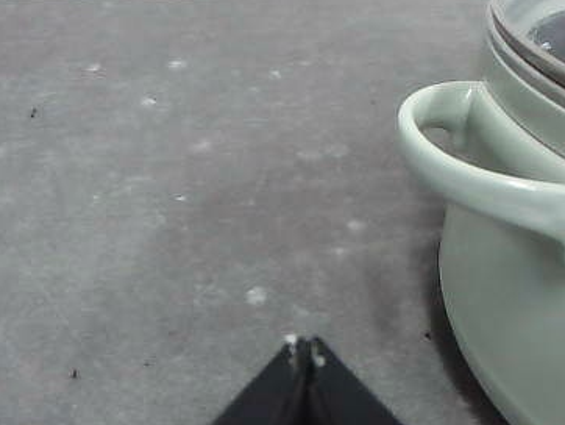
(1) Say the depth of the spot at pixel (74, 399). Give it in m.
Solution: 0.280 metres from the camera.
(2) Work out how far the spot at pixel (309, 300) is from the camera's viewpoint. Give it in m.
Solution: 0.325 metres from the camera.
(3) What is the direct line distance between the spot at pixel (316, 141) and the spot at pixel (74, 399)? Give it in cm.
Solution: They're about 23.5 centimetres apart.
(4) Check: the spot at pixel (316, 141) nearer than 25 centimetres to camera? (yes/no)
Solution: no
